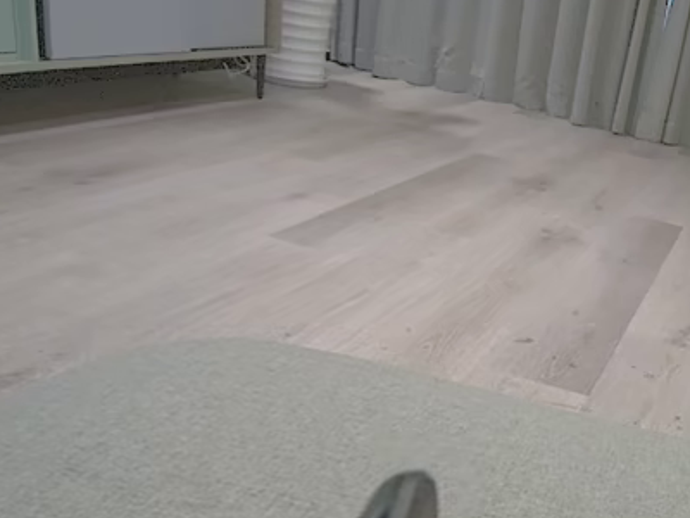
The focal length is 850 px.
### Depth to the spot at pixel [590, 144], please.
314.6 cm or so.

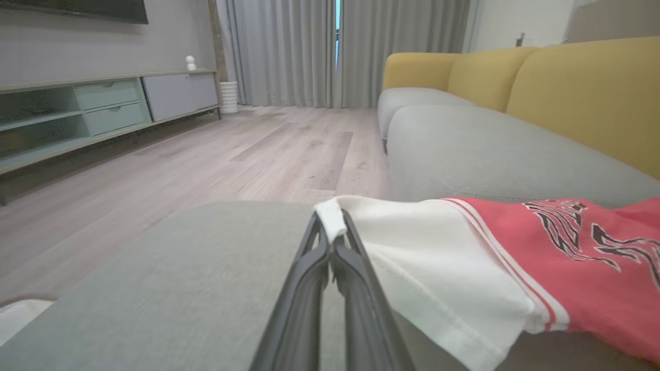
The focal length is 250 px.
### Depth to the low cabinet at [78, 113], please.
131.2 cm or so.

